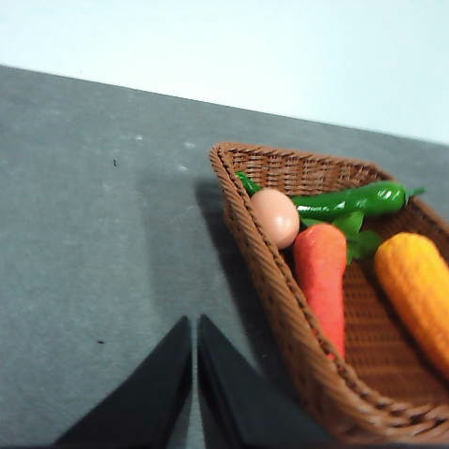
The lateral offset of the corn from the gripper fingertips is 6 in to the right.
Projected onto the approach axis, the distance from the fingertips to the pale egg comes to 9 in.
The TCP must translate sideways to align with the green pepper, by 6 in to the right.
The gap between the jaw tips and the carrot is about 8 in.
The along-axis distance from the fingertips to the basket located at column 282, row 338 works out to 5 in.
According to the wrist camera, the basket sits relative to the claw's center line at 3 in down.
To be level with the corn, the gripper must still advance 6 in.
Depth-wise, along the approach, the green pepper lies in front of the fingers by 11 in.
